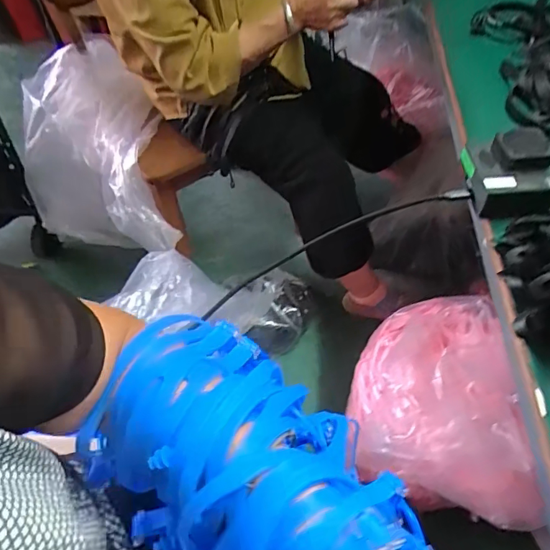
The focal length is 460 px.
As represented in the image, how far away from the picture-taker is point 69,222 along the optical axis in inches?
50.44

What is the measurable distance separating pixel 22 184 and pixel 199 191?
1.637 ft

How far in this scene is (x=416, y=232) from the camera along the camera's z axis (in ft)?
3.995

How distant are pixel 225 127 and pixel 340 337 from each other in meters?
0.603

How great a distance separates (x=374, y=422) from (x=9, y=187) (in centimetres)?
111.6

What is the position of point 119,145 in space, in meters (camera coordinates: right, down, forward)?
(-0.328, -0.274, 0.969)

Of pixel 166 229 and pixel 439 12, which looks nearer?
pixel 439 12

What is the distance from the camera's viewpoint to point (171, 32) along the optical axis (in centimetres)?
73.4

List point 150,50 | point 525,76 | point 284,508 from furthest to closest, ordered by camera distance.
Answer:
point 150,50, point 525,76, point 284,508

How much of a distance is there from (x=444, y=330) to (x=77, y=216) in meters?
0.982

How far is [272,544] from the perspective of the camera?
21.2cm

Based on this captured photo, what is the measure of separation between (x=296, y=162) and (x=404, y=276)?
0.478 m

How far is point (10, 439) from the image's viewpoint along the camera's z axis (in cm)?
24.0

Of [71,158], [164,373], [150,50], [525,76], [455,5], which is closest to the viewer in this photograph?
[164,373]

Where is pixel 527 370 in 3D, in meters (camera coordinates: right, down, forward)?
(0.177, 0.067, 0.317)

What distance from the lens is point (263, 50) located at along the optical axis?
78.1 cm

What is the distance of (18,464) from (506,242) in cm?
36.7

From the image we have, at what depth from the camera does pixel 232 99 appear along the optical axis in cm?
85.4

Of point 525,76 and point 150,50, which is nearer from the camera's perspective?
point 525,76

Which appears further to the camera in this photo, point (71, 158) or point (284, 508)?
point (71, 158)

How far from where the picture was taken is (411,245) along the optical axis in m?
1.227

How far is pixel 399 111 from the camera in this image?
4.122 feet

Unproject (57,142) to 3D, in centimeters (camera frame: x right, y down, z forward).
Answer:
(-52.0, -31.7, 110.2)
